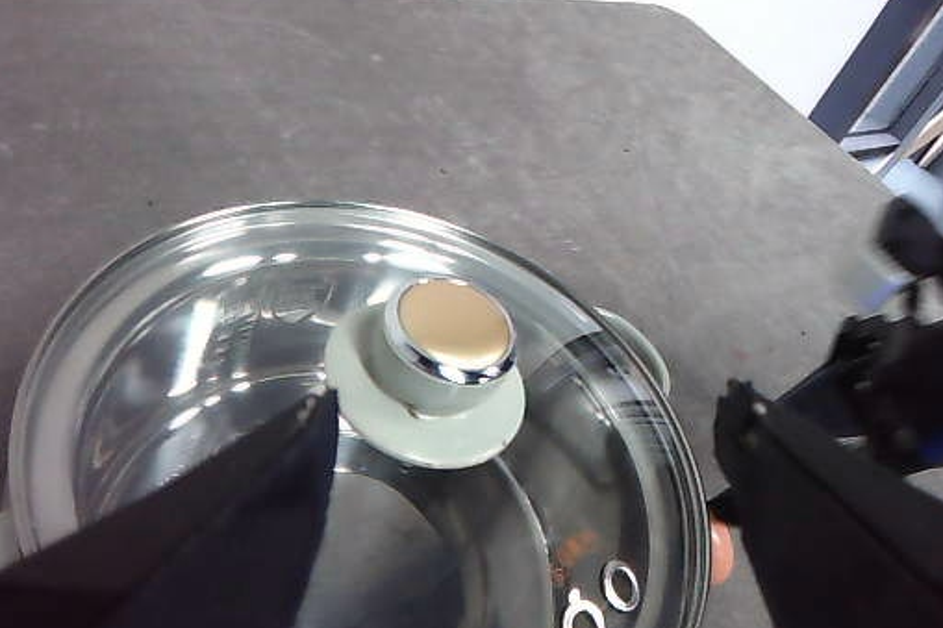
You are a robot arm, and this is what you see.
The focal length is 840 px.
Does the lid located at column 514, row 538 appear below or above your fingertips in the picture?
below
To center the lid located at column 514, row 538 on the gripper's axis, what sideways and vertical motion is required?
left 7 millimeters, down 186 millimeters
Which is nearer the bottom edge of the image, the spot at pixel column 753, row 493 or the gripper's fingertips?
the spot at pixel column 753, row 493
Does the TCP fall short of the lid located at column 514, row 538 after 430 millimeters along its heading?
nope
